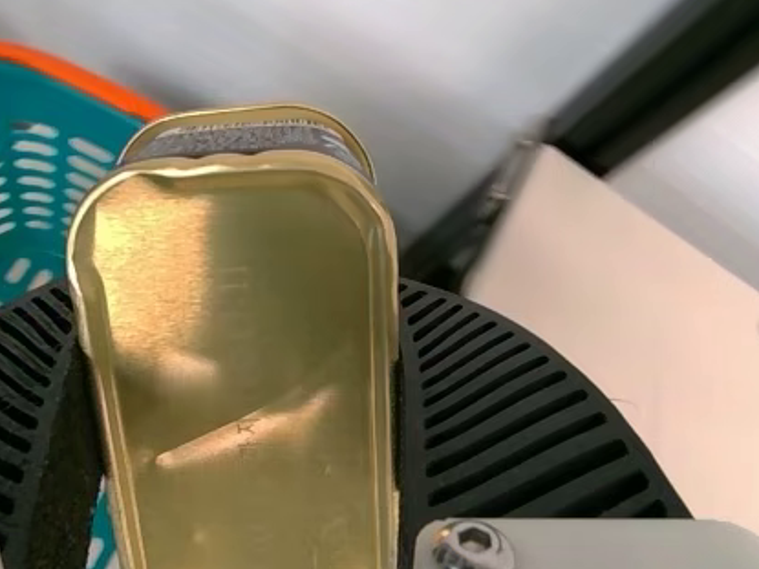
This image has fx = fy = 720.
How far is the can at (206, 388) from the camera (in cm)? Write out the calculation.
Real span ~ 4.5 cm
Opposite edges: (97, 397), (388, 374)
Span in the image = sqrt((388 - 97)**2 + (397 - 374)**2) = 292 px
Distance from the camera = focal length * real span / span in the image = 720 * 4.5 / 292 = 11.1 cm
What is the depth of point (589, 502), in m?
0.079
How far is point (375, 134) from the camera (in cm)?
55.3
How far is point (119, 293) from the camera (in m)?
0.105
